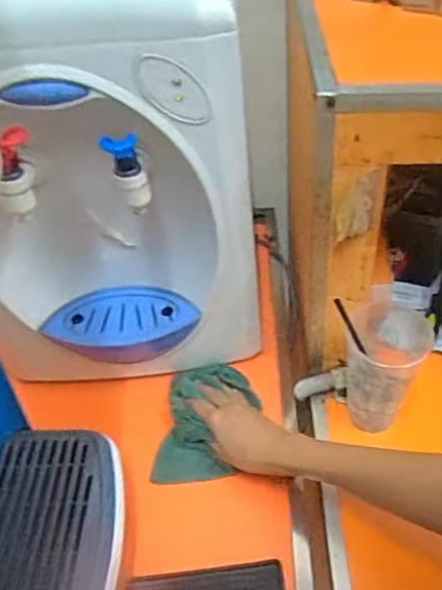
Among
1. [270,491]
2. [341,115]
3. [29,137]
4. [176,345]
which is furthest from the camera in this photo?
[176,345]

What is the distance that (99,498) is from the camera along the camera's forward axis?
0.554 metres

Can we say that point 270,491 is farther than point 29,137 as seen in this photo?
Yes

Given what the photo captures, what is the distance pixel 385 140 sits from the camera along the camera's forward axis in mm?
494

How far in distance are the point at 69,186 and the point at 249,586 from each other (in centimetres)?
41.6

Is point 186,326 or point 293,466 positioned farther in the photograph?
point 186,326

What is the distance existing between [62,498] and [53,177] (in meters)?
0.293

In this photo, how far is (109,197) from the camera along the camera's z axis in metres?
0.610

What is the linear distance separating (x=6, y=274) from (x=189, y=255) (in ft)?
0.608

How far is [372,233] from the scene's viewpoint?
558 millimetres

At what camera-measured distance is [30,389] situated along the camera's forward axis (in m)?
0.734

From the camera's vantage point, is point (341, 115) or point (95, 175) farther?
point (95, 175)

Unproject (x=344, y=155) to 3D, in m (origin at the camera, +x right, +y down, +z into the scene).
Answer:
(0.107, -0.117, 0.504)

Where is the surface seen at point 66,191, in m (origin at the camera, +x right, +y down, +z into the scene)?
(-0.142, -0.095, 0.596)

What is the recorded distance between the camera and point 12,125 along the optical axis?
0.522m

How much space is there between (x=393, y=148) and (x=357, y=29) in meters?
0.180

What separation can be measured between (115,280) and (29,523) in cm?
26.8

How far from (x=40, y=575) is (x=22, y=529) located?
4.3 centimetres

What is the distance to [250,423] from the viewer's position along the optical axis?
2.004 feet

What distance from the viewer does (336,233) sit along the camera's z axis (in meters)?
0.540

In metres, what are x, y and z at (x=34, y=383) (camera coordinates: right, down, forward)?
(-0.218, 0.109, 0.736)

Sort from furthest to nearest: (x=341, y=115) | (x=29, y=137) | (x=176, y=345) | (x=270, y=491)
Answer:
(x=176, y=345), (x=270, y=491), (x=29, y=137), (x=341, y=115)

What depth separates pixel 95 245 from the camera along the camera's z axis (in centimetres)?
64.6
